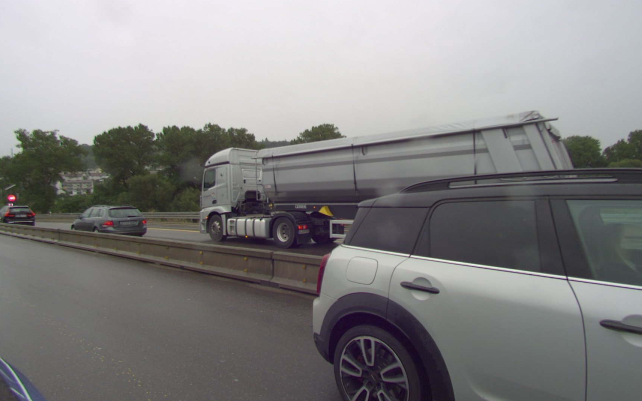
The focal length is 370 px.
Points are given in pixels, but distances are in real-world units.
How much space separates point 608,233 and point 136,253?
9991 mm

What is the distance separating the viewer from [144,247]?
9.59 m

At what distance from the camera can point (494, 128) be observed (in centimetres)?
804

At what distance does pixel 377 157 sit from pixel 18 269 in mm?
9131

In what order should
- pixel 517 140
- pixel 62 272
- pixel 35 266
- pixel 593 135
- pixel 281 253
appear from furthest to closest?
pixel 281 253 → pixel 35 266 → pixel 62 272 → pixel 517 140 → pixel 593 135

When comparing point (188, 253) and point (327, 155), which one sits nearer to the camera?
point (188, 253)

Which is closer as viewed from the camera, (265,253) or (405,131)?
(405,131)

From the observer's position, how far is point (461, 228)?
2.23 metres

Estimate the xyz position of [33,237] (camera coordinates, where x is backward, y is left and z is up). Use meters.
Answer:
(-16.56, 12.84, -1.59)

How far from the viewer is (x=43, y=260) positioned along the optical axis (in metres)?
10.2

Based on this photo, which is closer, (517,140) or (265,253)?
(517,140)

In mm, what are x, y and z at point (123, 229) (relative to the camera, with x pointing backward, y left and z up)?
(-13469, 7162, -1005)

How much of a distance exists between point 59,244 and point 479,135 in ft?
48.2

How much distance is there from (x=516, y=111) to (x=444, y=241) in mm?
5636

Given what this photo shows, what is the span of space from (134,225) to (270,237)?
533 centimetres

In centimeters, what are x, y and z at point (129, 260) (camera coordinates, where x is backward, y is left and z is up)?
(-983, 505, -155)

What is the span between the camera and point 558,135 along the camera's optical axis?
23.4 ft

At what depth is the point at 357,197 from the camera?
274 centimetres

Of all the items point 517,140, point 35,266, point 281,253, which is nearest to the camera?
point 517,140

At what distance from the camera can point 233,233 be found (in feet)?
45.3

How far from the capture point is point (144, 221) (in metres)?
14.0

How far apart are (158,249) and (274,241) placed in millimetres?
4289

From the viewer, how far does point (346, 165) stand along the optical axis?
10.6m
